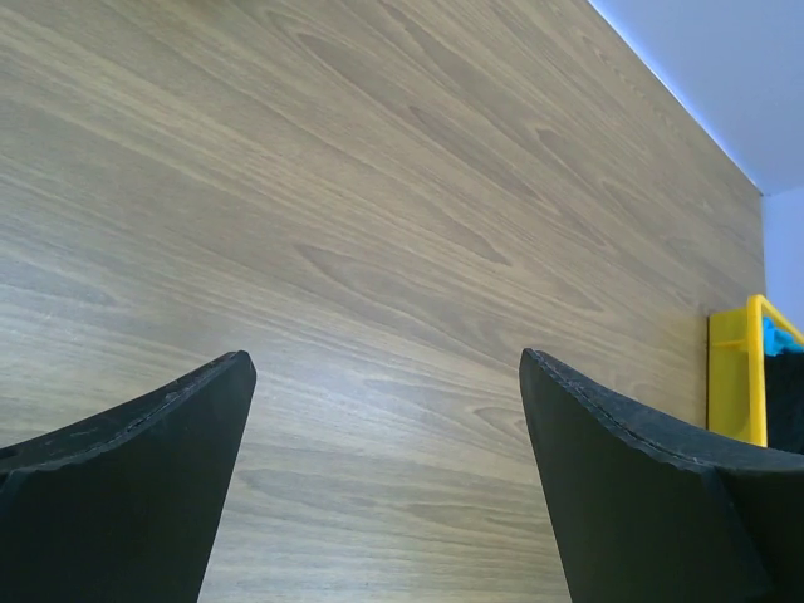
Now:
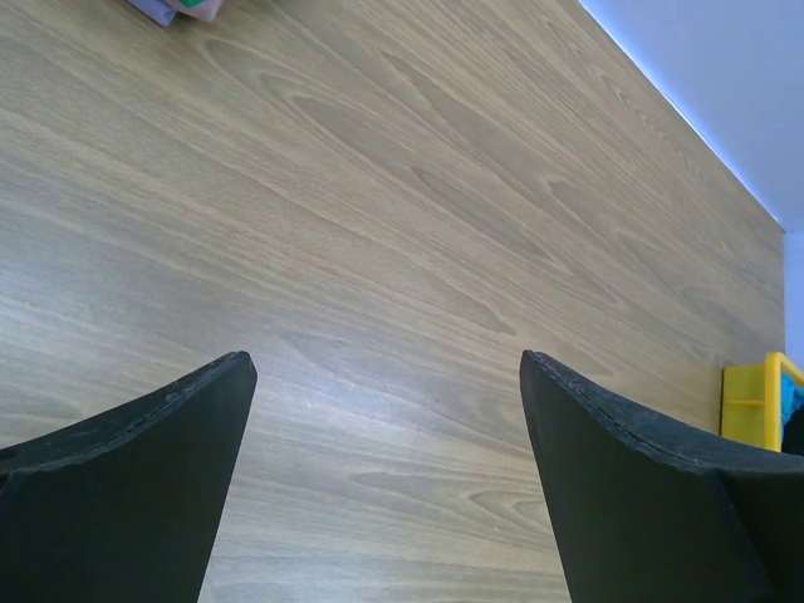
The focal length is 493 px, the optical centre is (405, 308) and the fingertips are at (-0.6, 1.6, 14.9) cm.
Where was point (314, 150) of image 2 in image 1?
[318, 83]
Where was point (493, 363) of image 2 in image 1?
[490, 290]
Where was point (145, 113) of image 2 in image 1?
[163, 37]
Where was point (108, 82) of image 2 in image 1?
[132, 7]
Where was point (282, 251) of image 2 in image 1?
[292, 172]
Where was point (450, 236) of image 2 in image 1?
[446, 171]
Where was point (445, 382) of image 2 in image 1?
[447, 302]
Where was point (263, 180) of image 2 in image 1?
[273, 106]
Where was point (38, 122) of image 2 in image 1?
[70, 38]
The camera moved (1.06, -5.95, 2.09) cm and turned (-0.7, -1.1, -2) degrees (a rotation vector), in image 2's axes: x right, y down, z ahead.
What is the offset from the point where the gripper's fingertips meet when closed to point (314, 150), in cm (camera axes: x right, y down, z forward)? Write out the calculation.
In image 1: (318, 83)
Lens distortion: small
Without the rotation = (318, 83) rotated by (0.7, 1.1, 2) degrees = (335, 74)
Shift in y = 74 - 150 = -76 px
Pixels from centre = 74 - 308 = -234 px
Depth = (focal length × move down - pixels from centre × move ahead) / shift = (493 × (-5.95) - (-234) × 2.09) / (-76) = (-2933.35 - (-489.06)) / (-76) = -2444.29 / (-76) = 32.2 cm
Right of the camera = (x - centre x) × depth / focal length = (314 - 405) × 32.2 / 493 = -5.9 cm
Down from the camera = (y - centre y) × depth / focal length = (150 - 308) × 32.2 / 493 = -10.3 cm
From the fingertips = (right, down, depth) - fingertips = (-5.9, -10.3, 32.2) - (-0.6, 1.6, 14.9) = (-5.3, -11.9, 17.3) cm
If I closed now, would that point be between the fingertips? no
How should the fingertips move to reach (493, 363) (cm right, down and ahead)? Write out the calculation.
In image 1: (490, 290)
Lens distortion: small
Without the rotation = (490, 290) rotated by (0.7, 1.1, 2) degrees = (501, 287)
Shift in y = 287 - 363 = -76 px
Pixels from centre = 287 - 308 = -21 px
Depth = (focal length × move down - pixels from centre × move ahead) / shift = (493 × (-5.95) - (-21) × 2.09) / (-76) = (-2933.35 - (-43.89)) / (-76) = -2889.46 / (-76) = 38.0 cm
Right of the camera = (x - centre x) × depth / focal length = (493 - 405) × 38.0 / 493 = 6.8 cm
Down from the camera = (y - centre y) × depth / focal length = (363 - 308) × 38.0 / 493 = 4.2 cm
From the fingertips = (right, down, depth) - fingertips = (6.8, 4.2, 38.0) - (-0.6, 1.6, 14.9) = (7.4, 2.6, 23.1) cm
If I closed now, would that point be between the fingertips? no
